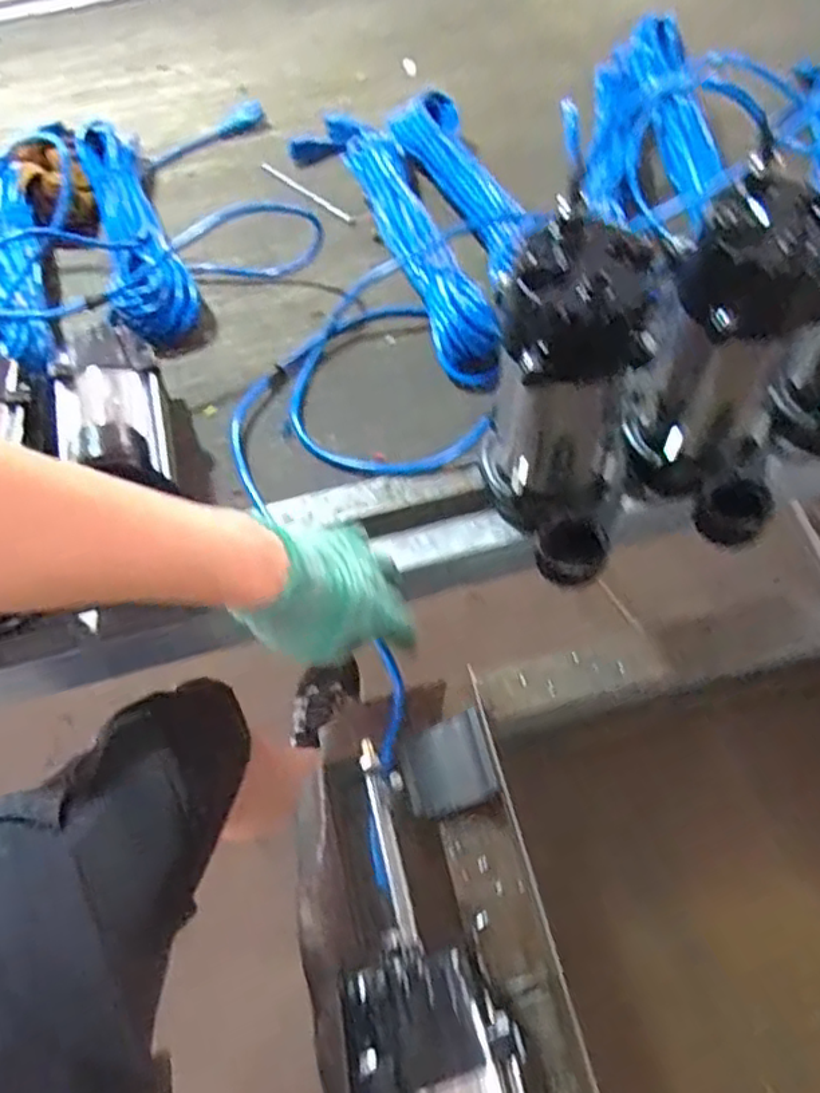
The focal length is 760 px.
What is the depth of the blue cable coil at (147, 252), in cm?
84.9
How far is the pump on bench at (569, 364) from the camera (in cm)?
55.1
